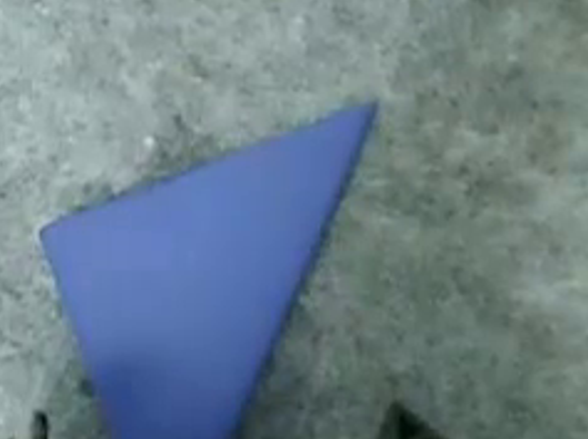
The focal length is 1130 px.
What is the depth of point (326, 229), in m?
0.127
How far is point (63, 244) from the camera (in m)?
0.126
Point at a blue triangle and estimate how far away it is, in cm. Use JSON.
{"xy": [197, 296], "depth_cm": 12.4}
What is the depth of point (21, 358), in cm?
13.3
